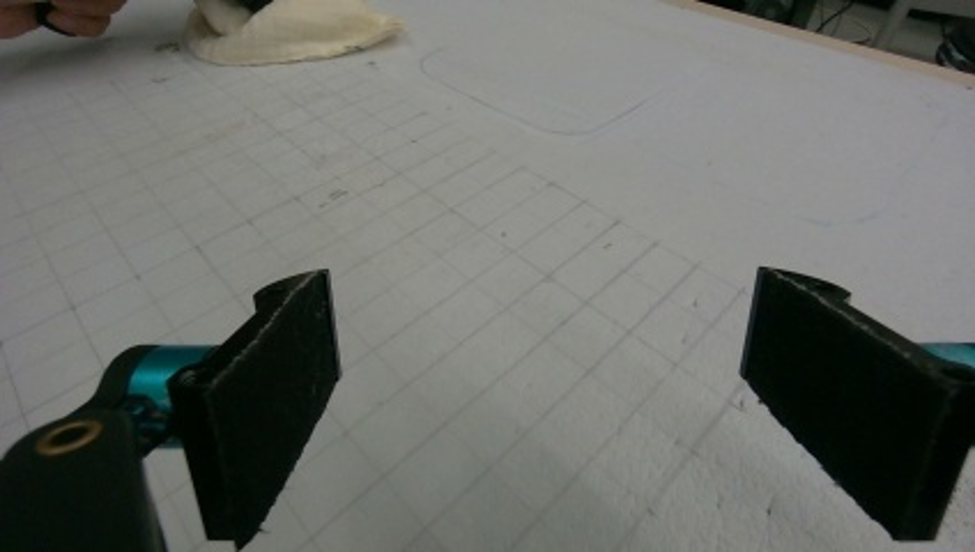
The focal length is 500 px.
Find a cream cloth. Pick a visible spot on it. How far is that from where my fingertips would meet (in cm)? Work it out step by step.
Where the fingertips would meet: at (526, 304), depth ~ 11.2 cm
Cream cloth: at (302, 28), depth ~ 34.1 cm
Ahead = object depth - fingertip depth = 34.1 - 11.2 = 22.9 cm
Right of the fingertips ~ -13.5 cm
Down from the fingertips ~ -17.6 cm
Total distance = sqrt(ahead**2 + right**2 + down**2) = sqrt(22.9**2 + (-13.5)**2 + (-17.6)**2) = 31.9 cm
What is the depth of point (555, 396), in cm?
16.3
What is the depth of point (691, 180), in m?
0.244
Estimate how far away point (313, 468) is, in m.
0.147
